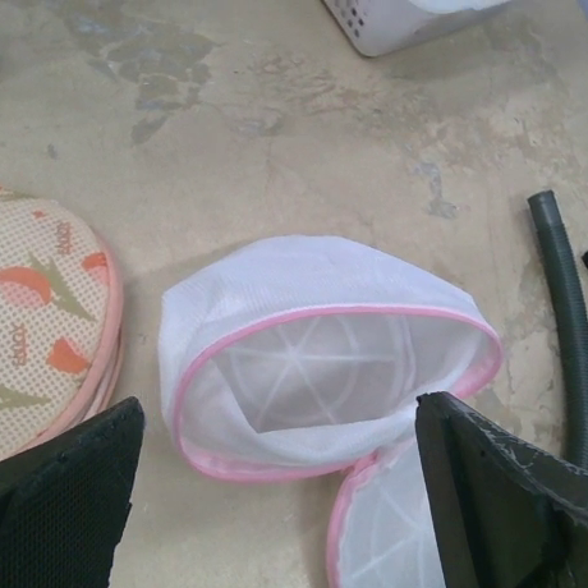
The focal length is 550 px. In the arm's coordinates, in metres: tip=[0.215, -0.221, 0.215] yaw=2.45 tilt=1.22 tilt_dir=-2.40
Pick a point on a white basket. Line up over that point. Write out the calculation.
White basket: pixel (386, 26)
Going straight down, the gripper lands at: (194, 455)
Offset right in the image ≈ 0.126 m
Offset up in the image ≈ 0.342 m
Image right, in the arm's axes = (cos(yaw), sin(yaw)) = (cos(2.45), sin(2.45)) = (-0.770, 0.638)
Image up, in the arm's axes = (-sin(yaw), cos(yaw)) = (-0.638, -0.770)
Move = offset right · image right + offset up · image up = 0.126 · (-0.770, 0.638) + 0.342 · (-0.638, -0.770) = (-0.315, -0.183) m
Goal = tip + move = (0.215, -0.221) + (-0.315, -0.183) = (-0.100, -0.404) m
Length of the move = √((-0.315)² + (-0.183)²) = 0.364 m
Lined up already (within 0.02 m)? 0.364 ≥ 0.02, so no
